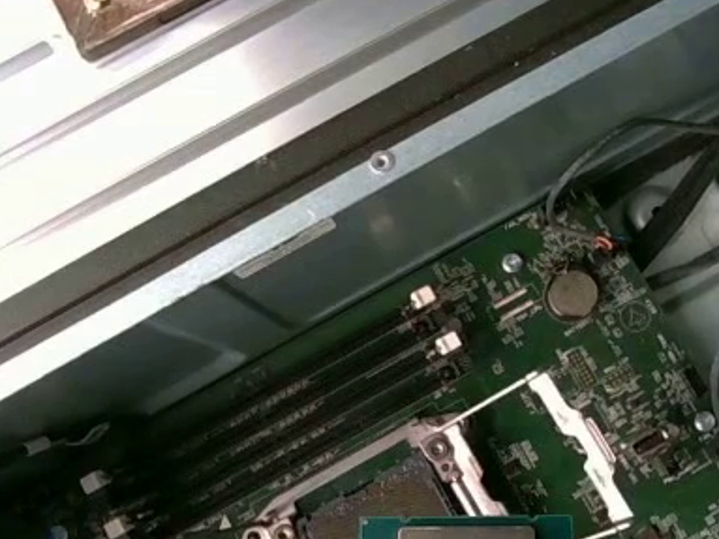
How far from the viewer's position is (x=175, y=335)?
0.229 metres

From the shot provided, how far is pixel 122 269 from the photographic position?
163mm

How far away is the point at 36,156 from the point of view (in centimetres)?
34.7

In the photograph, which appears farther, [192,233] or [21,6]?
[21,6]

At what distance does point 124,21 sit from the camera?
34.7cm

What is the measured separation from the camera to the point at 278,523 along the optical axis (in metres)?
0.291

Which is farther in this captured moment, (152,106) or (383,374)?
(152,106)

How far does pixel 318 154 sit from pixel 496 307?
6.16 inches

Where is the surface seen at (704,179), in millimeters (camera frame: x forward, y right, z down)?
(308, 147, -39)

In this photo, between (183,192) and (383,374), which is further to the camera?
(183,192)

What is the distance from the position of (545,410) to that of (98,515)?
0.604ft

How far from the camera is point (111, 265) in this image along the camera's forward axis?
16.4 centimetres

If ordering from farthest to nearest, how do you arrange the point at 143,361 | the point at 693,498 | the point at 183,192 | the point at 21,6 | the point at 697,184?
the point at 21,6 → the point at 183,192 → the point at 697,184 → the point at 693,498 → the point at 143,361

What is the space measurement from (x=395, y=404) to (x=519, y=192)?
3.82 inches

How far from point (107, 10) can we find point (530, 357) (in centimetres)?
23.9

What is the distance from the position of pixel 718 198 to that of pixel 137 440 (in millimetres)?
268

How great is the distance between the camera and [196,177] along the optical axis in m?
0.336

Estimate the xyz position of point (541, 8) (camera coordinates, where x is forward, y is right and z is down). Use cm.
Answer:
(16.6, 4.0, -5.7)

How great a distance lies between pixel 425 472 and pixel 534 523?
0.444 feet

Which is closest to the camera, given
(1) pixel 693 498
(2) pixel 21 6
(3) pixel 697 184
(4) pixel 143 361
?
(4) pixel 143 361

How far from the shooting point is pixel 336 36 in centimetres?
34.1

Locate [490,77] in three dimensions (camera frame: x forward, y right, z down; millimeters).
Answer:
(164, 29, -41)

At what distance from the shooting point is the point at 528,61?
0.164m
